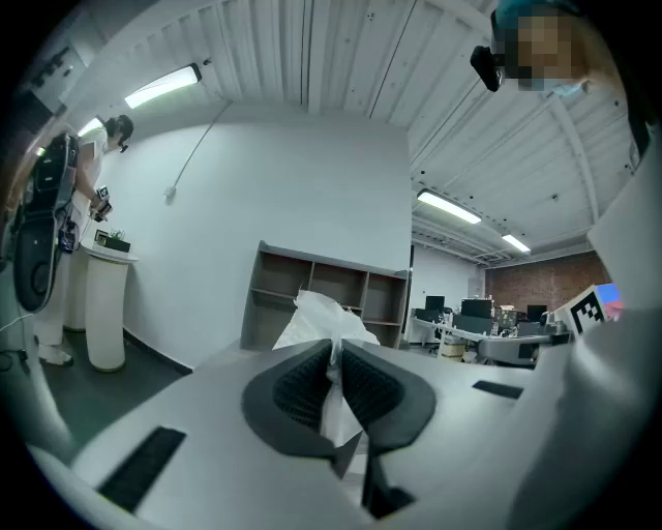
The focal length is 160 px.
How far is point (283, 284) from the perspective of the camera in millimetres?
901

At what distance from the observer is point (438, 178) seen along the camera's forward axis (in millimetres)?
1627

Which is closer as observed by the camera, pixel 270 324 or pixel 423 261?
pixel 270 324

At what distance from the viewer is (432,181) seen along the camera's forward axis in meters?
1.705

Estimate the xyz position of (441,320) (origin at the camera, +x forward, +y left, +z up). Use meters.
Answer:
(2.745, -2.257, -1.134)

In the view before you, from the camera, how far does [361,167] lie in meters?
1.050

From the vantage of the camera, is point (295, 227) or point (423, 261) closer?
point (295, 227)

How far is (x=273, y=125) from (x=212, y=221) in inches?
37.01

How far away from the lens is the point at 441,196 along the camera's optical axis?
1564 millimetres

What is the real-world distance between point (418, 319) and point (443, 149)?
3.212 m

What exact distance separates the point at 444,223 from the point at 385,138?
2345mm

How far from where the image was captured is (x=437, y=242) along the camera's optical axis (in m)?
3.307

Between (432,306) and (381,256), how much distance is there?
289.9 centimetres

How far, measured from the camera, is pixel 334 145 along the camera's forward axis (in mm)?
1045

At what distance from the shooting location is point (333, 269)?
941 millimetres

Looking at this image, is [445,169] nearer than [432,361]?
No

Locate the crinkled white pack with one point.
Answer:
(322,314)

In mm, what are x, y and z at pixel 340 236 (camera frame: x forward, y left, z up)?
(972, -57, 183)
